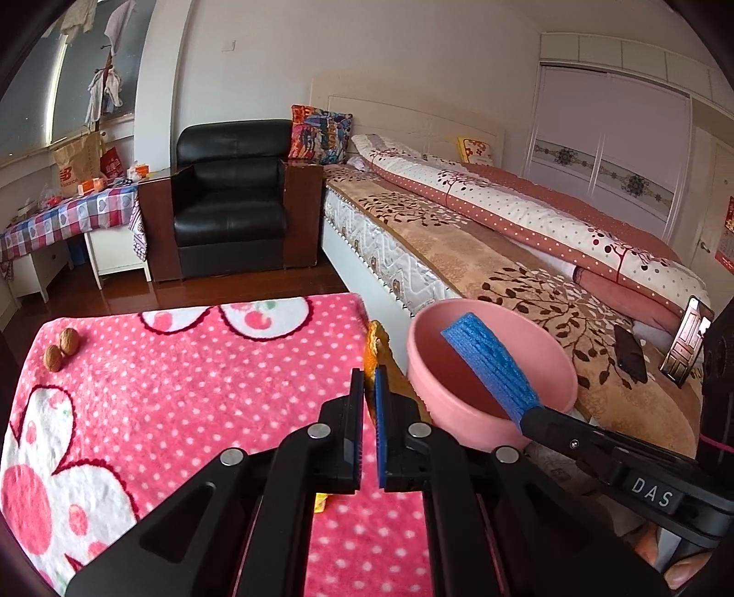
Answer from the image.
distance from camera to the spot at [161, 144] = 123 cm
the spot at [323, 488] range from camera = 7 cm
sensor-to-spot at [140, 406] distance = 20 cm
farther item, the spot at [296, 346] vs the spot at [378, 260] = the spot at [378, 260]
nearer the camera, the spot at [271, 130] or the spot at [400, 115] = the spot at [271, 130]
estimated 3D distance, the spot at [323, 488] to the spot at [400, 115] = 218 cm
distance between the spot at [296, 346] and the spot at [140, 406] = 19 cm
